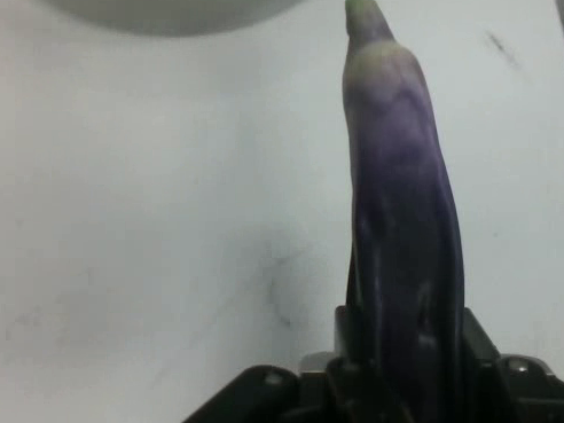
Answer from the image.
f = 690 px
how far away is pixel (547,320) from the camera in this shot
Approx. 30.4 cm
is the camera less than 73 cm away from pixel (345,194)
Yes
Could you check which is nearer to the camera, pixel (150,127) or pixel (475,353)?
Pixel (475,353)
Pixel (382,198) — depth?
Approx. 15.4 cm
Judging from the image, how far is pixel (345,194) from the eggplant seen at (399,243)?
Approx. 16.3 cm
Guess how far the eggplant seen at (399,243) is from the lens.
Approx. 15.3 cm
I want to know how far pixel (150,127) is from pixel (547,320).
Approx. 19.7 cm
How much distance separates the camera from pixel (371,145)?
Approx. 15.5 cm
